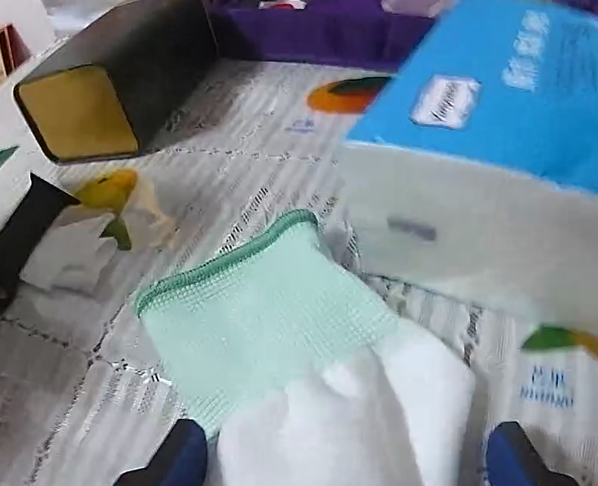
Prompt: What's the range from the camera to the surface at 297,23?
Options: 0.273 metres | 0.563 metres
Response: 0.273 metres

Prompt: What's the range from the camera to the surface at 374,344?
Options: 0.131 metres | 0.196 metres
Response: 0.131 metres

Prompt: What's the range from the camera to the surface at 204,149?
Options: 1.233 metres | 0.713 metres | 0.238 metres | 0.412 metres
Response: 0.238 metres

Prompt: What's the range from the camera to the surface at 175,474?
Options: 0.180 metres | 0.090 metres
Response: 0.090 metres

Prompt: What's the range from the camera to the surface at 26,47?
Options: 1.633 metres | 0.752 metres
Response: 0.752 metres

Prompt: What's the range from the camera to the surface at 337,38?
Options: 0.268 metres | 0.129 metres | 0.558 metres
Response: 0.268 metres

